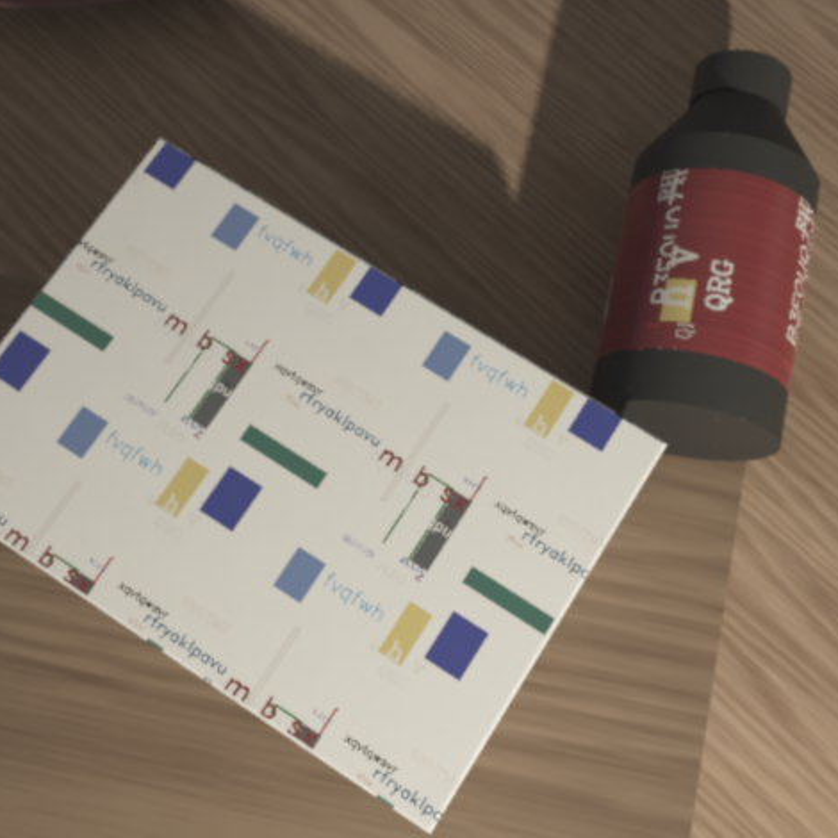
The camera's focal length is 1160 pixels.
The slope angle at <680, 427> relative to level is 90°.
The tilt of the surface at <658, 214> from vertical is 45°.
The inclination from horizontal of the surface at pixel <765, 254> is 23°.
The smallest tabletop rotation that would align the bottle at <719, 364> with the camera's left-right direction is 77°.
